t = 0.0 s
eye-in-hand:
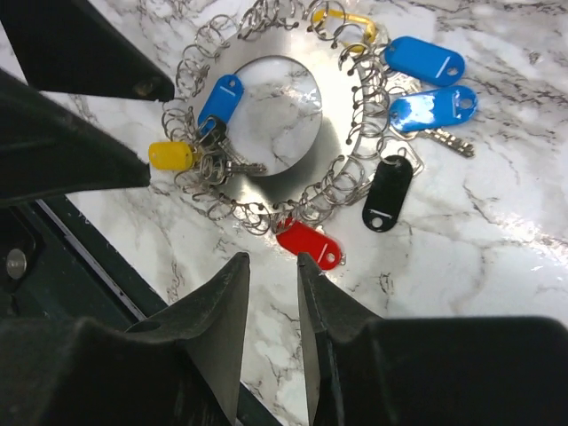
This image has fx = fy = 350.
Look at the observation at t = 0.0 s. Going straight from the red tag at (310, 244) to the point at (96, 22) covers 17 centimetres.
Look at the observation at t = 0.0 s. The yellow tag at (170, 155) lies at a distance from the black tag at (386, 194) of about 16 centimetres.
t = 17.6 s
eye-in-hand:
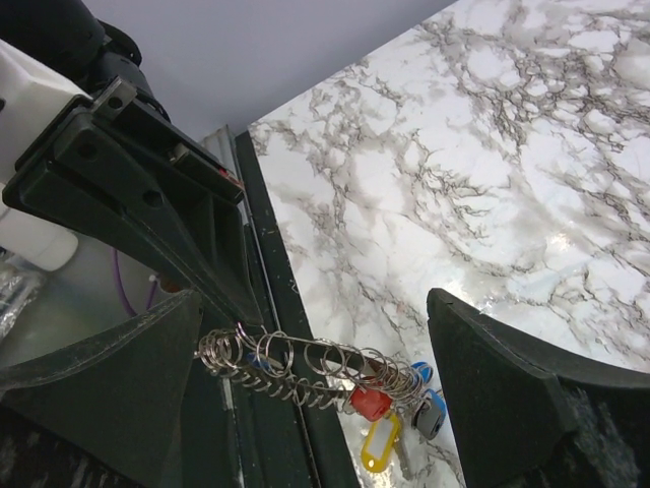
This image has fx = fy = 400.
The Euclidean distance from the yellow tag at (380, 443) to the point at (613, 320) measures 21 centimetres.
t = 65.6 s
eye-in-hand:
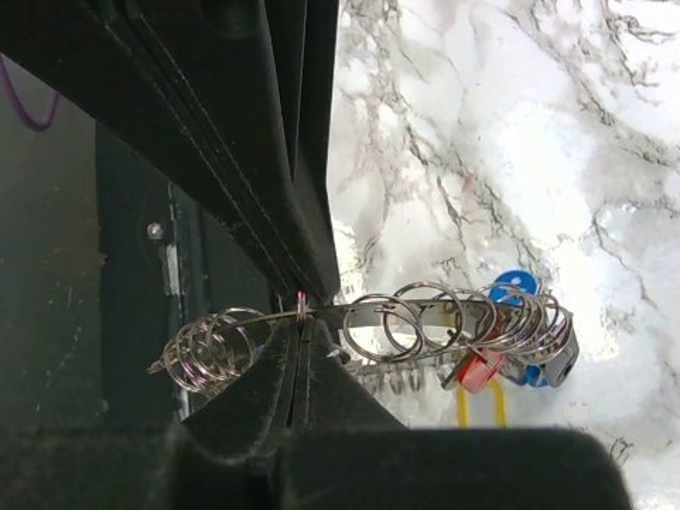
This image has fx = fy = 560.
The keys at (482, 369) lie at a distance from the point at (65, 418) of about 29 centimetres.
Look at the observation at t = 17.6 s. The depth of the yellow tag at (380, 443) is 32 centimetres.
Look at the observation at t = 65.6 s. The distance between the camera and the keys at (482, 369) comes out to 19 centimetres.
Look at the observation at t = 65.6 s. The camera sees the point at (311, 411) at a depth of 8 centimetres.
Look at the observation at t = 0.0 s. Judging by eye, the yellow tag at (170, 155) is 26 centimetres from the camera.
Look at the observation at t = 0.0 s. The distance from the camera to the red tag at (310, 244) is 23 centimetres.
